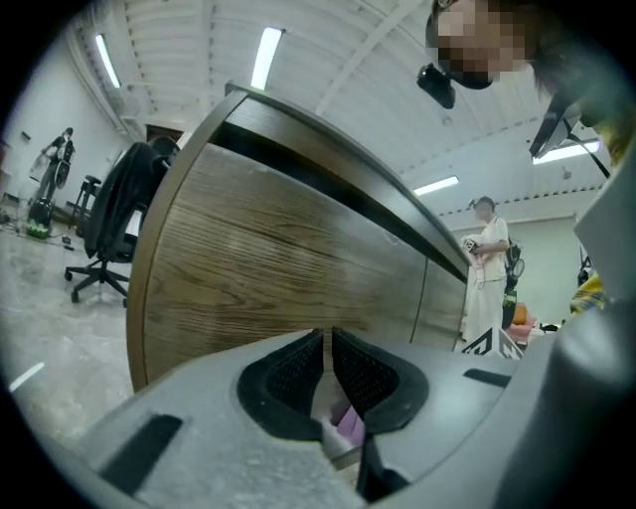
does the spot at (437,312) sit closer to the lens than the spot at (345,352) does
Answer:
no
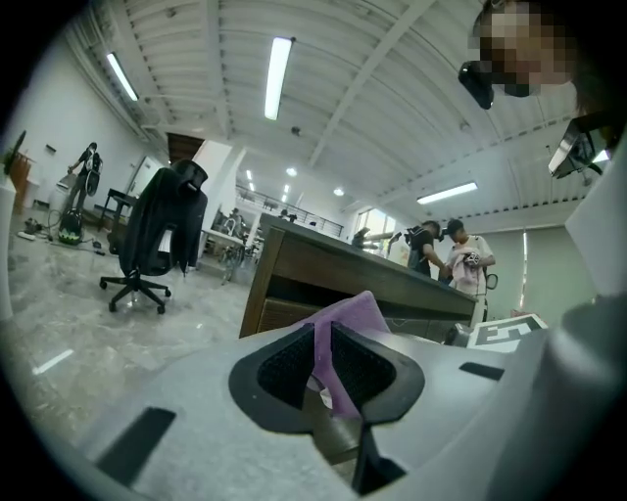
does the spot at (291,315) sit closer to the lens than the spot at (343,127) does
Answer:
yes
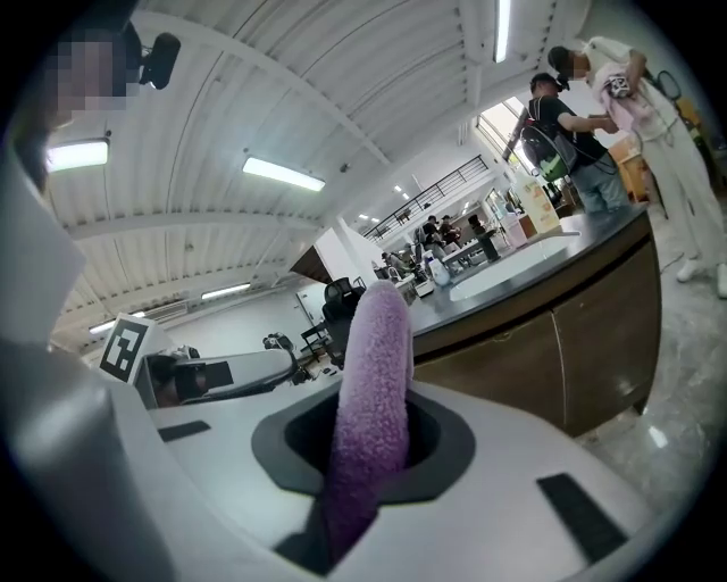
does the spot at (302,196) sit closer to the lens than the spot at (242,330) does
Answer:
yes
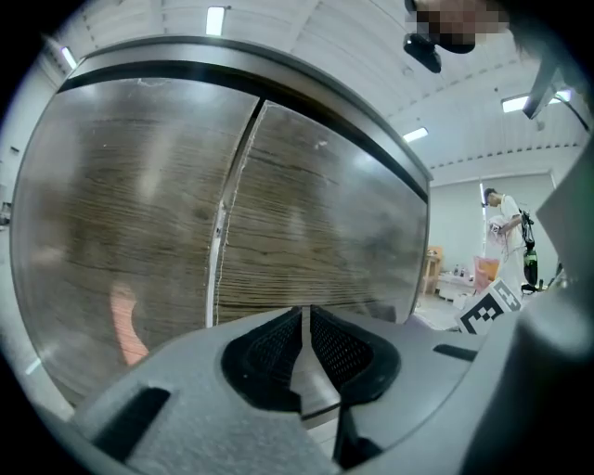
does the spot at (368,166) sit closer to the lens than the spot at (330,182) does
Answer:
no
